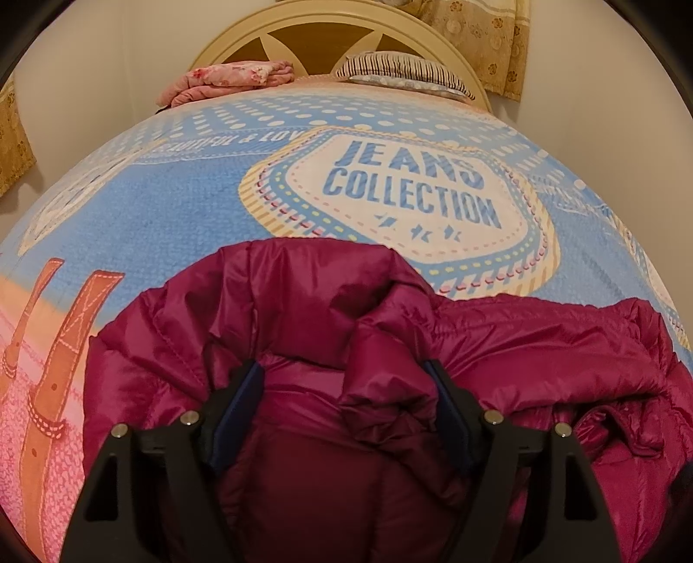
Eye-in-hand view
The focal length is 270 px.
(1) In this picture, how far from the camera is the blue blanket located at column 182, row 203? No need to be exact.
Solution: 0.21 m
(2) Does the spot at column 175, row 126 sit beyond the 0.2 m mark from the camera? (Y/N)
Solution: Y
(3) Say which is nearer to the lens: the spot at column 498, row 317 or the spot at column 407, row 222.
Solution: the spot at column 498, row 317
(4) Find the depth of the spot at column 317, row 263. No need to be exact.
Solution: 0.11 m
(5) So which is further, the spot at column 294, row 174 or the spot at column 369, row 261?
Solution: the spot at column 294, row 174
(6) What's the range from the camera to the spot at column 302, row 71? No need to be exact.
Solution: 0.99 m
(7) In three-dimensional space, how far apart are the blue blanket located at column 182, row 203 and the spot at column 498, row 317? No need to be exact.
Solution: 0.26 m
